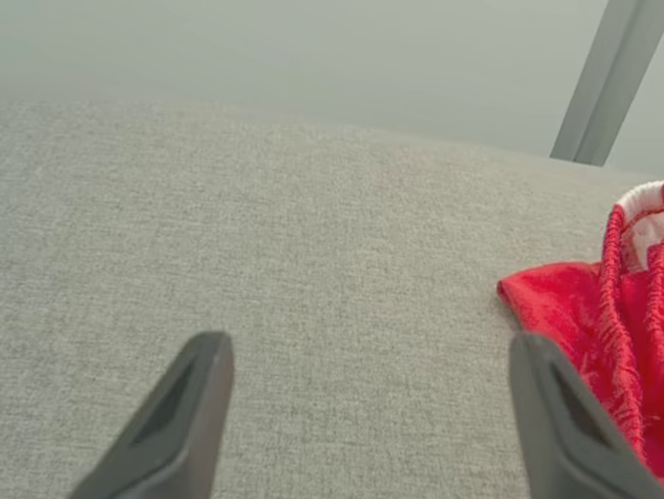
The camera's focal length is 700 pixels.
<question>Judging from the image, how far is the point at <641, 352> from the point at <317, 479>?
A) 120 mm
B) 66 mm</question>
<answer>A</answer>
<question>The point at <594, 117> closer than 2000 mm to the lens?
A) No
B) Yes</question>
<answer>B</answer>
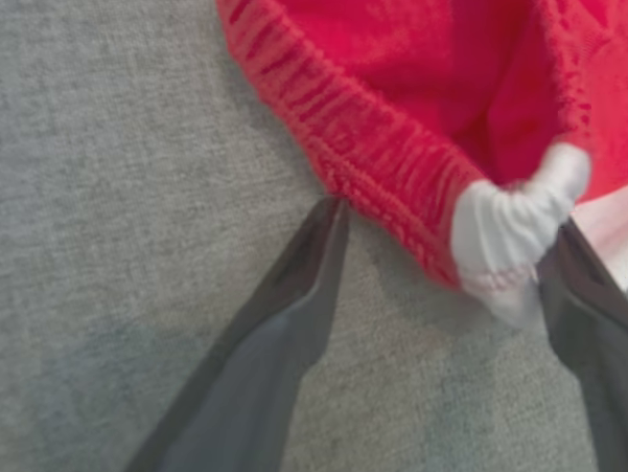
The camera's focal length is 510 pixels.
<question>Judging from the image, how far is the point at <256, 452> from the point at <469, 426>?
A) 67 mm
B) 20 mm
C) 11 mm
D) 37 mm</question>
<answer>A</answer>
<question>The point at <335, 204> closer than 60 mm to the lens?
A) Yes
B) No</question>
<answer>B</answer>
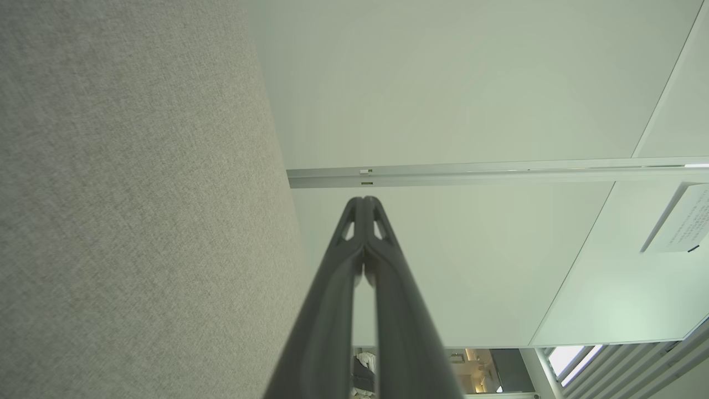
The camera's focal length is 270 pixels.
<question>Judging from the image, how far is the point at <286, 213> from the point at <429, 125>?
A) 435 mm
B) 87 mm
C) 149 mm
D) 254 mm</question>
<answer>A</answer>
<question>The point at <286, 213> closer than 200 mm to the lens?
A) No
B) Yes</question>
<answer>A</answer>
